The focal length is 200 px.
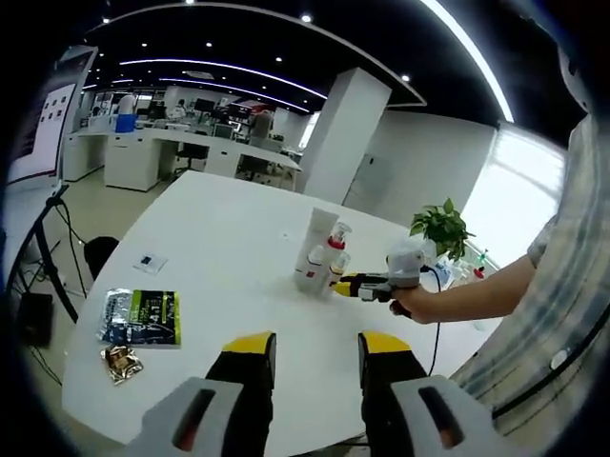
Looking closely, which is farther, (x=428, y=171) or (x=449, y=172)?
(x=428, y=171)

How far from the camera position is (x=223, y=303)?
0.336m

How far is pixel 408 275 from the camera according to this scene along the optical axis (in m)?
0.339

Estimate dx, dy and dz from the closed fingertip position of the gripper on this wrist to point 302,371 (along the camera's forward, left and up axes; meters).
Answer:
(0.152, 0.016, -0.161)

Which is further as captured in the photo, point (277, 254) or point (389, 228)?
point (389, 228)

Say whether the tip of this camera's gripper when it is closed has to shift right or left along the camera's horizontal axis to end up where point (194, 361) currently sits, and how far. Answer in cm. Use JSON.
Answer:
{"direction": "left", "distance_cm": 17.1}

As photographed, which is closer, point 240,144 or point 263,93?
point 240,144

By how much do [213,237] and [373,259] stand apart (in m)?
0.575

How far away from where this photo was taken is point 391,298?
1.197 ft

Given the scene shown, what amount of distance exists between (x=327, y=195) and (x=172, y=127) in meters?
3.901

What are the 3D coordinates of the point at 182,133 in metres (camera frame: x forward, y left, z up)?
(2.135, 1.899, 1.548)

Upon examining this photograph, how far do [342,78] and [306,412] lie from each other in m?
3.407

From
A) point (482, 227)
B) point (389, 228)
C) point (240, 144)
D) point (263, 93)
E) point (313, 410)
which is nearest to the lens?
point (313, 410)

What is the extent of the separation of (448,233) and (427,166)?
6.999ft

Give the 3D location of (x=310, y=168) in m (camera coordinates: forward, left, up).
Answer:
(2.733, 0.057, 1.023)

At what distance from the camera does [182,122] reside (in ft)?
12.244

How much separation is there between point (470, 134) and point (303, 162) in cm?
257.2

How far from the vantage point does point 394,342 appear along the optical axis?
8.8cm

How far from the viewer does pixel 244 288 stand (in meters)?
0.394

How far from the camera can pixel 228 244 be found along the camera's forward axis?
0.503m

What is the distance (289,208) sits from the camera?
92.8cm

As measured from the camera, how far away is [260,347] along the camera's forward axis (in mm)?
90

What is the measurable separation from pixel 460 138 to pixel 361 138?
149.1cm

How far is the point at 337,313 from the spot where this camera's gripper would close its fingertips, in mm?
332

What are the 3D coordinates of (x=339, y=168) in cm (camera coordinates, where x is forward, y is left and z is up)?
(279.5, -37.2, 105.2)

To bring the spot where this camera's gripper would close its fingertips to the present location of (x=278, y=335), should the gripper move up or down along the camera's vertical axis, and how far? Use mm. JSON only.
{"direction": "down", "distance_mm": 117}

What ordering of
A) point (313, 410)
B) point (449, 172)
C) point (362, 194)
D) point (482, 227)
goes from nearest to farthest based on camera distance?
point (313, 410), point (482, 227), point (449, 172), point (362, 194)
